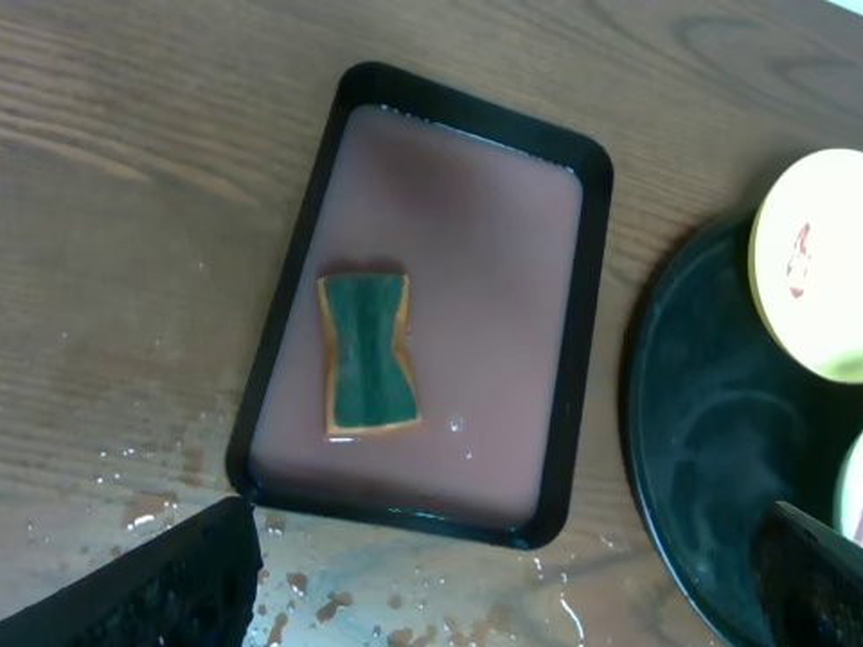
What's the sponge's width?
Answer: approximately 4.4 cm
The sponge, length end to end?
Answer: approximately 9.0 cm
Guess how far the sponge is from the lens.
Answer: approximately 33.1 cm
